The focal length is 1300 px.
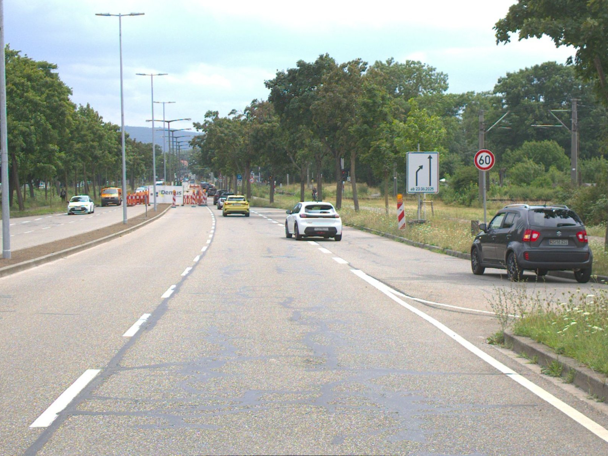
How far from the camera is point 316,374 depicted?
11.5 metres

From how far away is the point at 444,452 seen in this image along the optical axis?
793cm

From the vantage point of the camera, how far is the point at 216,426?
348 inches

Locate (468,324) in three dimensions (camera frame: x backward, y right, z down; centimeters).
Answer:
(-1620, 204, 119)

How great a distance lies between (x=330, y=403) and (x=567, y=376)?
2569 millimetres

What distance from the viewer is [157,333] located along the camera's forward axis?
48.9 feet

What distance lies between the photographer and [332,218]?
47.5 metres

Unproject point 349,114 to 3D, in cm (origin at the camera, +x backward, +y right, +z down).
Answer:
(-7767, 274, -672)

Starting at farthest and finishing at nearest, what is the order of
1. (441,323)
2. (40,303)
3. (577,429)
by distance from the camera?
(40,303), (441,323), (577,429)

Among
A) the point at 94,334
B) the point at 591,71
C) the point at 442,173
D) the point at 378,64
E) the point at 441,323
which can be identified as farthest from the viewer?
the point at 378,64

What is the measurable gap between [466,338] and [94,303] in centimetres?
664

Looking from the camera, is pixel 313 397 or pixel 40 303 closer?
pixel 313 397

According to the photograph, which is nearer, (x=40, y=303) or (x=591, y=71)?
(x=40, y=303)

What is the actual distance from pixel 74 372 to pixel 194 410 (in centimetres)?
224

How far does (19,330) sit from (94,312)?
8.90ft

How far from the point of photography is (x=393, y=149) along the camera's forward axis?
64.1 meters

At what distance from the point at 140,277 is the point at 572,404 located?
16.1 metres

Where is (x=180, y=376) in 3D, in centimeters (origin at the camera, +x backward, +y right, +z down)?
(-1134, -108, 129)

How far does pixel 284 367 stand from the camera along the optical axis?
12.1 meters

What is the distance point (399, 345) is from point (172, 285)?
9697mm

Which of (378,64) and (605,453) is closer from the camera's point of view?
(605,453)

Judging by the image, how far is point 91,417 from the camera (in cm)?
911

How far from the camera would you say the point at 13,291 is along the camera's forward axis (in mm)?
21194
